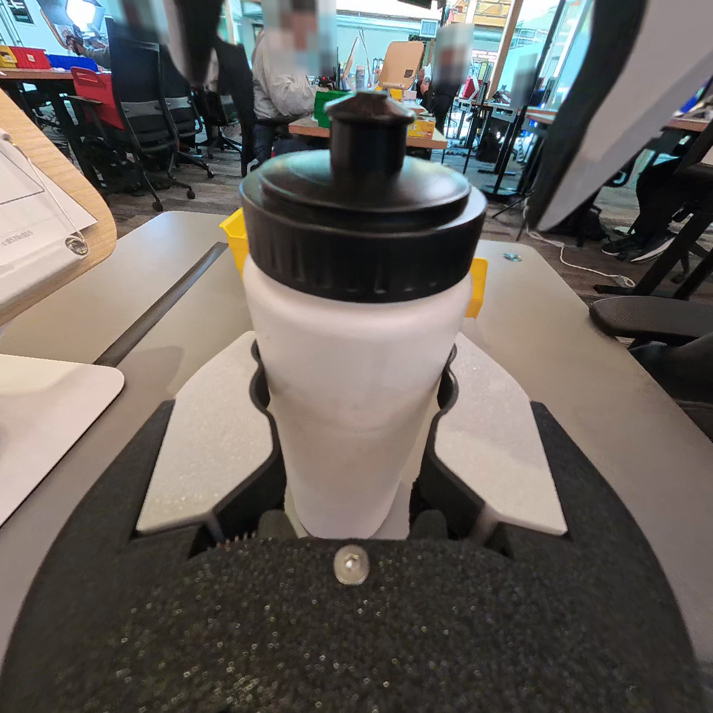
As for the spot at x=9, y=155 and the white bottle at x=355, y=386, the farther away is the spot at x=9, y=155.
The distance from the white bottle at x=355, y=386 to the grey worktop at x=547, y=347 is 14.6 in.
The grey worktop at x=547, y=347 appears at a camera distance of 14.6 in.
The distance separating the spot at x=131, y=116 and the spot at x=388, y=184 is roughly 118.2 in.
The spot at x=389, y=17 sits 146.4 in from the camera.
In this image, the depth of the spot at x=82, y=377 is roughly 11.0 in.
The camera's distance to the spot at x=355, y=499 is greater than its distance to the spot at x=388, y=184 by 2.9 in.
